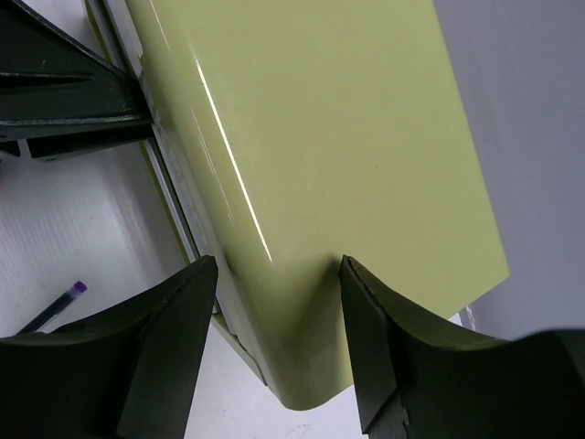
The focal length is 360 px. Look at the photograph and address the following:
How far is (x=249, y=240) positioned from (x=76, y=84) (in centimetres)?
11.6

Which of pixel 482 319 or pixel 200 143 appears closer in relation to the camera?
pixel 200 143

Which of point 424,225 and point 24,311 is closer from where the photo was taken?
point 424,225

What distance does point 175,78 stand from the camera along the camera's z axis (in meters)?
0.133

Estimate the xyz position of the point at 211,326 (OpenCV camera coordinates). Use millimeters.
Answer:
(-76, 94, 333)

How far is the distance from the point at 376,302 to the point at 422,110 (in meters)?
0.114

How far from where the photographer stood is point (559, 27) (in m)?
0.285

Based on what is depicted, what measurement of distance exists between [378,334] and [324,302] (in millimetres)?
63

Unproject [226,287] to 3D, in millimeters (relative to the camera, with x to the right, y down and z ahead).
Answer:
(-31, 29, 168)

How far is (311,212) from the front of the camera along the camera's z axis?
0.484 feet

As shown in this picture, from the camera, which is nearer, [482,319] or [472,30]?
[472,30]

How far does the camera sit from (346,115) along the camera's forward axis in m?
0.155

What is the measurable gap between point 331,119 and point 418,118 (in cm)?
4.8

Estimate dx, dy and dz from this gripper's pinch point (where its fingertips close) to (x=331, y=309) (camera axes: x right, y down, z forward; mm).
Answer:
(22, 19, 1)

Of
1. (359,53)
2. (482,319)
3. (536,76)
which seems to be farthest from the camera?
(482,319)

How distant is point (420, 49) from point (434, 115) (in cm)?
3.2

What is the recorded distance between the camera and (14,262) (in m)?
0.273

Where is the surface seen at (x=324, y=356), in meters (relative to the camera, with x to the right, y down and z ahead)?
(0.013, 0.055, 0.149)

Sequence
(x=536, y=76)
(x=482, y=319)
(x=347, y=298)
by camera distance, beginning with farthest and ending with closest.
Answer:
(x=482, y=319), (x=536, y=76), (x=347, y=298)

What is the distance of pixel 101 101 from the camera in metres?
0.172

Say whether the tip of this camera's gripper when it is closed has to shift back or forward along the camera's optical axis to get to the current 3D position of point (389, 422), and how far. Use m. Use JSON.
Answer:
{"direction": "back", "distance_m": 0.070}

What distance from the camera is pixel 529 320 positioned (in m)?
0.409

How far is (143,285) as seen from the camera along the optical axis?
310mm

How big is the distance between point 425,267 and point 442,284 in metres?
0.014

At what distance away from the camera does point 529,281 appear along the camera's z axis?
1.281 feet

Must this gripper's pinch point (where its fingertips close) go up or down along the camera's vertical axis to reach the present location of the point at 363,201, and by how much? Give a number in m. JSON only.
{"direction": "up", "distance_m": 0.027}

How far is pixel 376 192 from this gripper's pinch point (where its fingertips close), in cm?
5.4
